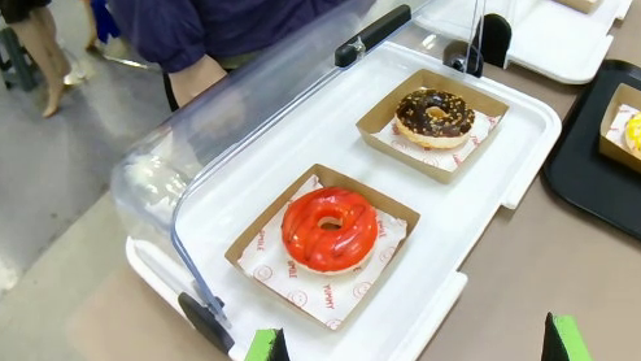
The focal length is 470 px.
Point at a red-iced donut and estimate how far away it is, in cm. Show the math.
Location: (330, 226)
Edges: (282, 230), (376, 230)
Size in pixels = 376 - 282 = 94 px
Real size ~ 8.9 cm
Distance from the camera = focal length * real size / size in pixels = 470 * 8.9 / 94 = 44.5 cm
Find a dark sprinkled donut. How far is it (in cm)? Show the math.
Location: (419, 105)
Edges: (396, 113), (474, 113)
Size in pixels = 474 - 396 = 78 px
Real size ~ 9.6 cm
Distance from the camera = focal length * real size / size in pixels = 470 * 9.6 / 78 = 57.8 cm
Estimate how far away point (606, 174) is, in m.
0.534
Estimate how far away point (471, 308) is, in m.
0.424
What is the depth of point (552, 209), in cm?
49.9
